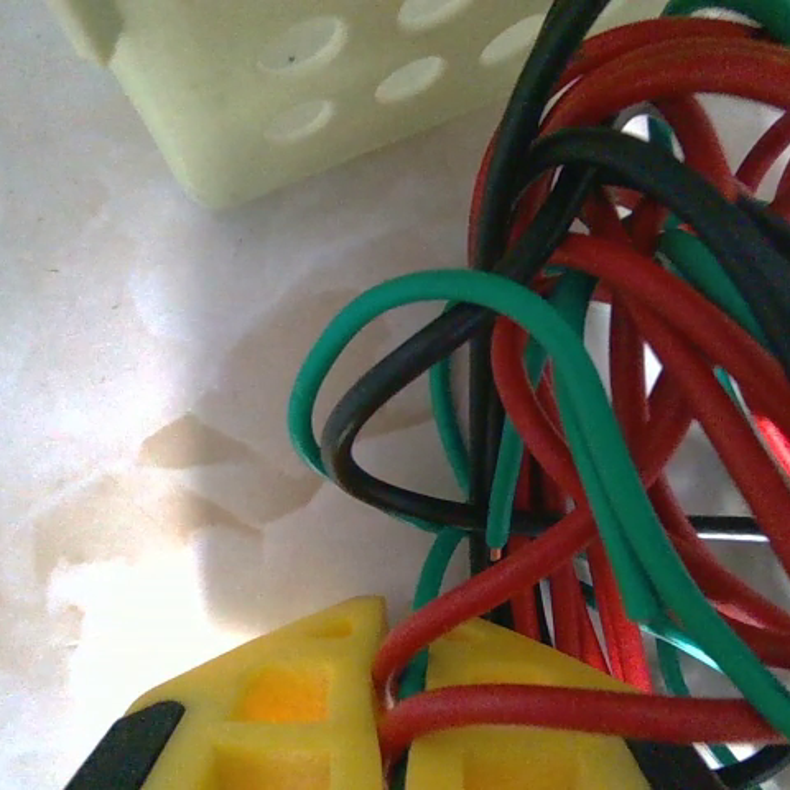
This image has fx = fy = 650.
Question: Starting from the current fingertip position, how should the arm move in the gripper frame to reach the pale yellow perforated plastic basket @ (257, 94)?
Answer: Left 1 cm, up 7 cm, forward 0 cm

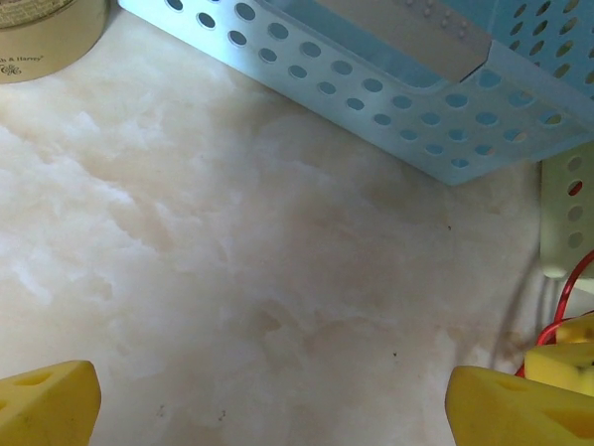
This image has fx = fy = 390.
Question: Starting from the current fingertip position, how should the arm move in the gripper frame to reach the blue basket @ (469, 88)?
Answer: Right 7 cm, up 6 cm, forward 9 cm

